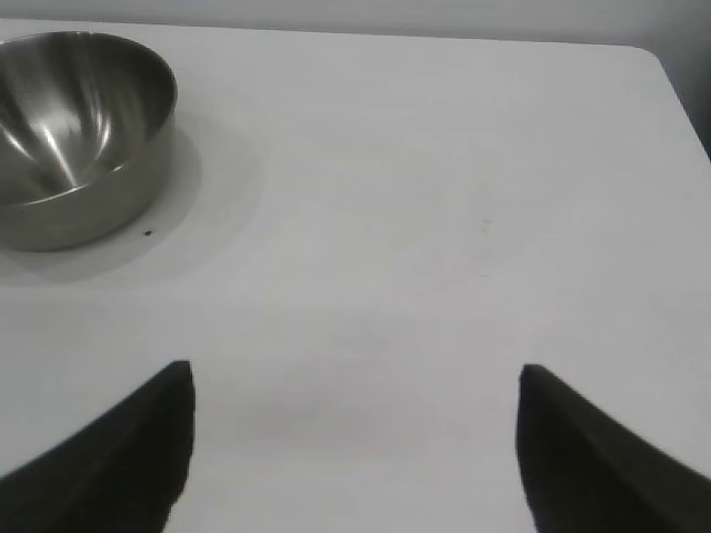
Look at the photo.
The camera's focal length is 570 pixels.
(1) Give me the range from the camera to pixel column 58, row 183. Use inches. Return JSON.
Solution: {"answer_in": 18.8}
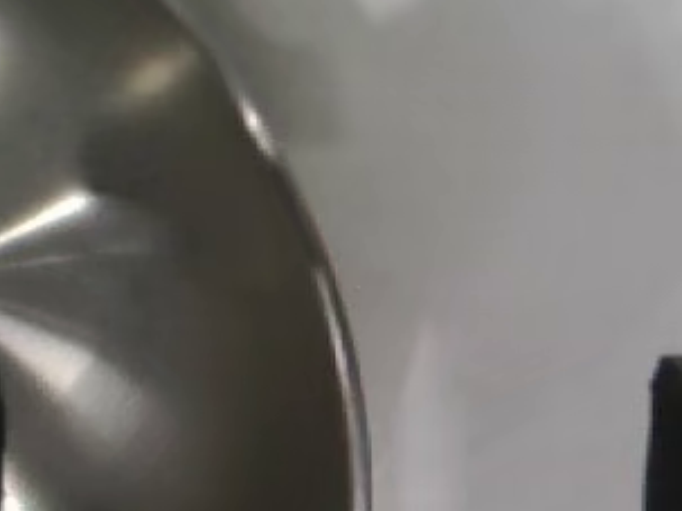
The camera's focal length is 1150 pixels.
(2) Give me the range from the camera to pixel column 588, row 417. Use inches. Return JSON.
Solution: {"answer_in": 11.0}
